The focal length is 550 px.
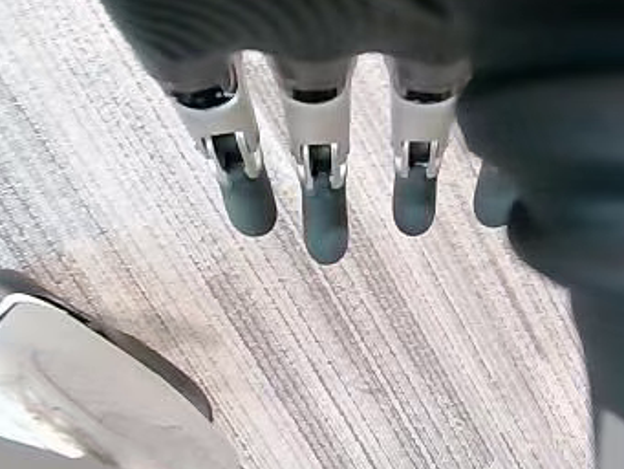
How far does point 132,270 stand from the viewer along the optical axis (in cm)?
43.1

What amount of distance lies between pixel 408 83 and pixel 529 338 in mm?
479

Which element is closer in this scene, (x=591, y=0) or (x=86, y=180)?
(x=591, y=0)

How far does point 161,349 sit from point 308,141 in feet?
1.035

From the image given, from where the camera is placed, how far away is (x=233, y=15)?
82 millimetres

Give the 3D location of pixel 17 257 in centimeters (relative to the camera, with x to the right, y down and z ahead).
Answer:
(-20.6, 1.8, 41.0)

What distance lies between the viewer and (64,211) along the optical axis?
0.426 meters

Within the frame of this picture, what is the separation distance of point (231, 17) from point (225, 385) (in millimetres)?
386

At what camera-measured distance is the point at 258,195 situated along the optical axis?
6.69 inches

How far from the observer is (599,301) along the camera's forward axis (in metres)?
0.054

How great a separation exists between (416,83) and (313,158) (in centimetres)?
4.2

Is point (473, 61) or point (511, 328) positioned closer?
point (473, 61)

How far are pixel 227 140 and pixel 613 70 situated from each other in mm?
122

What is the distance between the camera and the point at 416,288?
511 millimetres

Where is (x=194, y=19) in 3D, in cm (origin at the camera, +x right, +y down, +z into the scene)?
(-1.6, -2.9, 8.4)

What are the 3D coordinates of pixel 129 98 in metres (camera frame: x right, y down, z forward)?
(-0.139, -0.101, 0.460)

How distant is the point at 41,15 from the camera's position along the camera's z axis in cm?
45.4

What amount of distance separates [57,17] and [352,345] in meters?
0.336

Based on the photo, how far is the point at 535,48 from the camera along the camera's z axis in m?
0.051

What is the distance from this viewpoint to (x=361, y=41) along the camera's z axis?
0.261ft
